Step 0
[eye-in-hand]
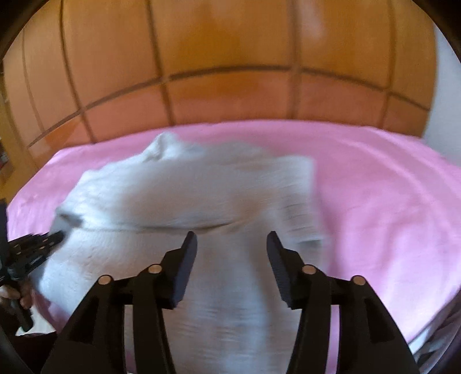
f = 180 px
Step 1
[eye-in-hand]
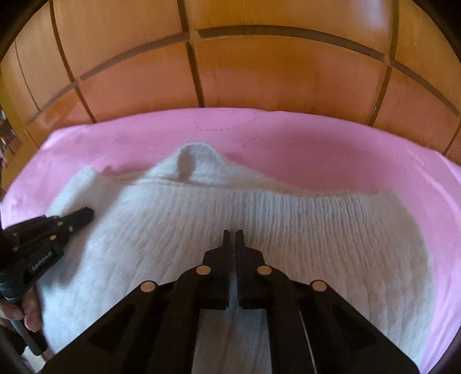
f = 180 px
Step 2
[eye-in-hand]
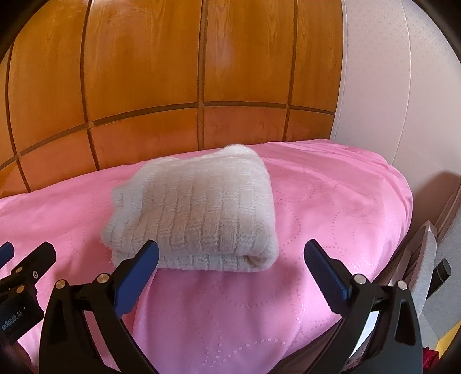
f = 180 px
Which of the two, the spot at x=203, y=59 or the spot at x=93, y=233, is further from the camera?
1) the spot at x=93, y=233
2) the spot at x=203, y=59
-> 2
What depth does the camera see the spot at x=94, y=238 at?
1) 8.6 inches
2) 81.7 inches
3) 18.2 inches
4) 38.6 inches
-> 1
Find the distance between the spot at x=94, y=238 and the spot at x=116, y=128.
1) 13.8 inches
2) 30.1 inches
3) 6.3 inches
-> 1
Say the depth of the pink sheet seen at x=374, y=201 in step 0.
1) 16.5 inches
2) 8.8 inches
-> 2
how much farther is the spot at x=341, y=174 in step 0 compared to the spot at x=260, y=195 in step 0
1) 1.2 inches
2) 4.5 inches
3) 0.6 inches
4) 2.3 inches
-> 4
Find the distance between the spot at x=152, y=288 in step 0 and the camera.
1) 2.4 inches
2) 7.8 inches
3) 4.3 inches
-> 1
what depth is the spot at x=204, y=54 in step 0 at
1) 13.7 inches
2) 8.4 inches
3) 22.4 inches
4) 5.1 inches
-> 1
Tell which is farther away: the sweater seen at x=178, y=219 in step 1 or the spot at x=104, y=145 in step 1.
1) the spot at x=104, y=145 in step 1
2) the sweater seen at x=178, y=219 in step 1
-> 1
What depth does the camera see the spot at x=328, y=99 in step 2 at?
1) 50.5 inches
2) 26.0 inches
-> 2
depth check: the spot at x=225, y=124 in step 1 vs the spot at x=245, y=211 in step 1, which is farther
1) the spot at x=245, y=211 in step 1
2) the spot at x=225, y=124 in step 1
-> 2
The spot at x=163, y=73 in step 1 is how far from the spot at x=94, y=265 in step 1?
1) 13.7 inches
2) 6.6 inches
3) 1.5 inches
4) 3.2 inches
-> 1
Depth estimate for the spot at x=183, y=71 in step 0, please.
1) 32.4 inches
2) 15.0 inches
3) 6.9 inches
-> 2
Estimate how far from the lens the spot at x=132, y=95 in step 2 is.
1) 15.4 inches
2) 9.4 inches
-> 1
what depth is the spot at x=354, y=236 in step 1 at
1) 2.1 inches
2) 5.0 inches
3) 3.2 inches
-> 2
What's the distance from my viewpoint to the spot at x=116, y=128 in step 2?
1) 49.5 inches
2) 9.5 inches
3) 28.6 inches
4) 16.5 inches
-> 4
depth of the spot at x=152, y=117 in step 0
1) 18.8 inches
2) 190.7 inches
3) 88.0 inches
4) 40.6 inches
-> 1
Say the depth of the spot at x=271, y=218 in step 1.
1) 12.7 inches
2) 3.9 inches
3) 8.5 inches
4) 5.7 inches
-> 4
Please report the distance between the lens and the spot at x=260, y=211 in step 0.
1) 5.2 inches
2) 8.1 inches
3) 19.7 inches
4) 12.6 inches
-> 2
